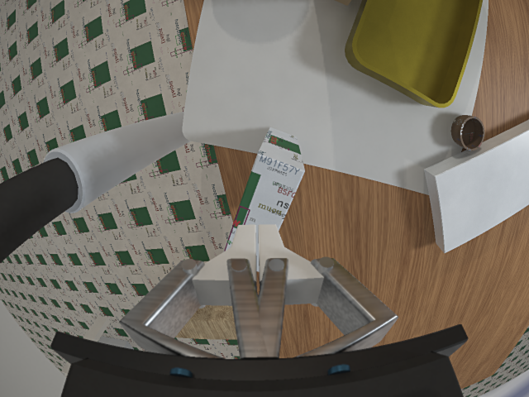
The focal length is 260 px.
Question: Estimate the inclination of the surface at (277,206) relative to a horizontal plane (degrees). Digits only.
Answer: 0

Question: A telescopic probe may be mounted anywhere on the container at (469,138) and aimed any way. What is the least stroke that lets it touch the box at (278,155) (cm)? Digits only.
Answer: 17.0

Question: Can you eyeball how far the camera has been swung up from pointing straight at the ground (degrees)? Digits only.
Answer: 23

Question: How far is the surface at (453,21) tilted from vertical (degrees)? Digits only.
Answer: 90

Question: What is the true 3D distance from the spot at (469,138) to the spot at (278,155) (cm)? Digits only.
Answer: 23.2

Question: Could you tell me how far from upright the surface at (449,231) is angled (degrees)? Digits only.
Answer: 90

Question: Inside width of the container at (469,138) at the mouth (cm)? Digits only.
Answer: 3.2

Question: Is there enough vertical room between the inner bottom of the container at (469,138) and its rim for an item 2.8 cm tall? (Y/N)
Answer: N

